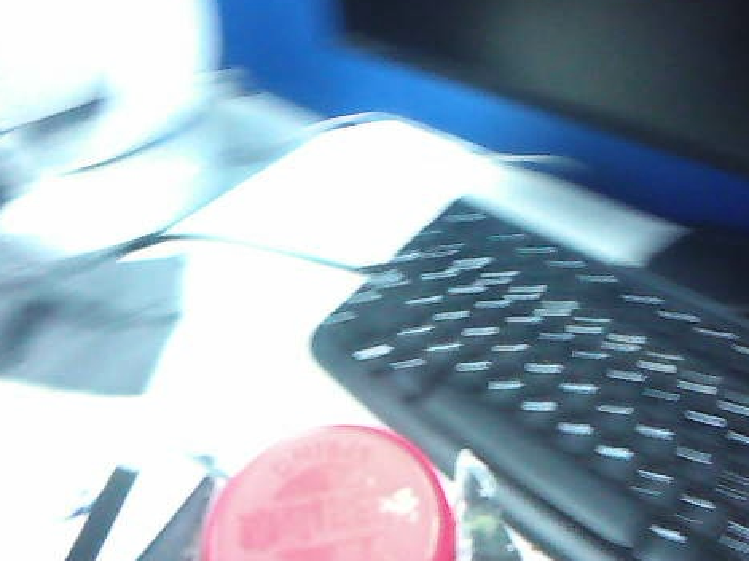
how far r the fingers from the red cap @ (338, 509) 0.5 cm
